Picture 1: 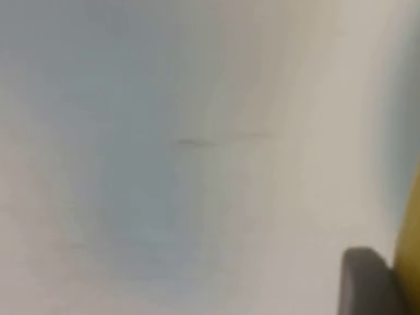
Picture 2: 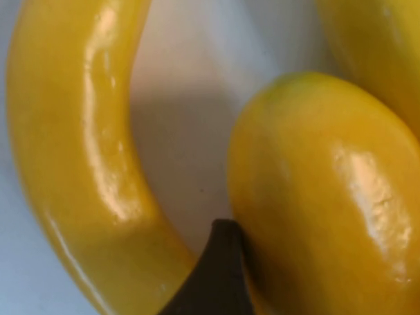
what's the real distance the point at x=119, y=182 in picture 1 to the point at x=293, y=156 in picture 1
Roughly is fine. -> 0.05 m
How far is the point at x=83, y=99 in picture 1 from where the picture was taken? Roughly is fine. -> 0.20 m
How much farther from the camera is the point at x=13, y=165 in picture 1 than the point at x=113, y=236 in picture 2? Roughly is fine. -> 0.09 m
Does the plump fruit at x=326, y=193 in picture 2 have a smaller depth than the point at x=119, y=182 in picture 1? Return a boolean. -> true
